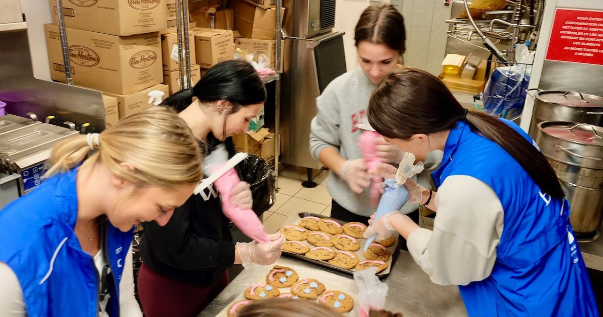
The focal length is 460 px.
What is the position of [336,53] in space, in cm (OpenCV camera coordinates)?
(36, -106, 459)

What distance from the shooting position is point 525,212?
1.23 meters

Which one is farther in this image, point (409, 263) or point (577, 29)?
point (577, 29)

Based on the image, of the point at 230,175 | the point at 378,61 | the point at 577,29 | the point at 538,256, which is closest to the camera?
the point at 538,256

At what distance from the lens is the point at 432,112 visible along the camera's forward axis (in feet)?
4.27

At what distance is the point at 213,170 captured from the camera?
152 centimetres

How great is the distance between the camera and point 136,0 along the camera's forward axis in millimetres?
2559

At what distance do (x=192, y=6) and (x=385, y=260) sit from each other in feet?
9.08

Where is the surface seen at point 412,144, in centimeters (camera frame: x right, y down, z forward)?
(34, -4, 137)

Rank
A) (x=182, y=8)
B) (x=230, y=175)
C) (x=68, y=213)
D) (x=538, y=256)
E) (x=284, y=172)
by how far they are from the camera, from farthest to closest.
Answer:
(x=284, y=172) → (x=182, y=8) → (x=230, y=175) → (x=538, y=256) → (x=68, y=213)

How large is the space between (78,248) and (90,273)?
3.5 inches

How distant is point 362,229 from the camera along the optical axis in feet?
6.63

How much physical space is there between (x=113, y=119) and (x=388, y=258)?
175 centimetres

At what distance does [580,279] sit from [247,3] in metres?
3.34

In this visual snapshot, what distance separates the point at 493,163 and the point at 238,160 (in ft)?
2.67

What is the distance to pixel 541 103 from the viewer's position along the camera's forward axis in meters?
2.23

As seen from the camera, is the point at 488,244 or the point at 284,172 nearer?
the point at 488,244

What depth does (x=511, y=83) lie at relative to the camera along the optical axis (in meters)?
2.72

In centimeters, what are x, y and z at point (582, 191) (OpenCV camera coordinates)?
(121, 14, 197)

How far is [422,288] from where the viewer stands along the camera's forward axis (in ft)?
5.51

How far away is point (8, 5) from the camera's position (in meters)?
2.09

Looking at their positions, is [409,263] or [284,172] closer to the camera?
[409,263]

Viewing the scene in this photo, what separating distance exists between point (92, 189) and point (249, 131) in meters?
2.90
